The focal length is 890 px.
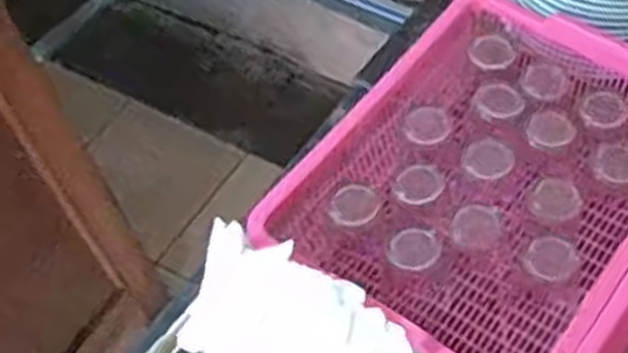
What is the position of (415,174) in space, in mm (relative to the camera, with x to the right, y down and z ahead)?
(95, -2, 829)

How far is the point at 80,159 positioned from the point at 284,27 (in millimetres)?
743

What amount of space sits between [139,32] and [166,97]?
0.503 feet

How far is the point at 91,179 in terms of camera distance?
142.9 cm

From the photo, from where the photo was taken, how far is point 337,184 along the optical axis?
2.892 ft

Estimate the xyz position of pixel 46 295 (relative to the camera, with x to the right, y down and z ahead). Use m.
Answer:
(-0.378, 0.173, 1.387)

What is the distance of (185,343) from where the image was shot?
81.7 cm

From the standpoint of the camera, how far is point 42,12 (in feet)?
7.21

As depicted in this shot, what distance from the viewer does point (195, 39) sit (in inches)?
81.06

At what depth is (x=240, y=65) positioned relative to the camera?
2062mm

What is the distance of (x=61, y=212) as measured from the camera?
1.34 metres

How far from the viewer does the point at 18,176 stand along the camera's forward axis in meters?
1.26

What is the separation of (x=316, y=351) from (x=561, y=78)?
369mm

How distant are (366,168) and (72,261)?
2.140 feet

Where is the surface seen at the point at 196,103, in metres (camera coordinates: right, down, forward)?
(-0.250, -0.162, 2.056)

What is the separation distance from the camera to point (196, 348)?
0.81 m
